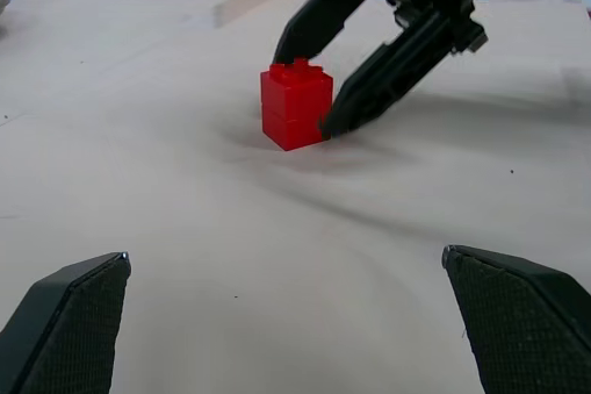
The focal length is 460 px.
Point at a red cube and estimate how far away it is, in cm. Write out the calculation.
Pixel: (294, 104)
Opposite edges: (297, 58), (297, 148)
Size in pixels = 148 - 58 = 90 px
True size ≈ 5.1 cm
Distance = focal length × true size / size in pixels = 460 × 5.1 / 90 = 26.1 cm
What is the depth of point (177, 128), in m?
0.299
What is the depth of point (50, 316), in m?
0.068
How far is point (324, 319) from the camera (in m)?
0.163
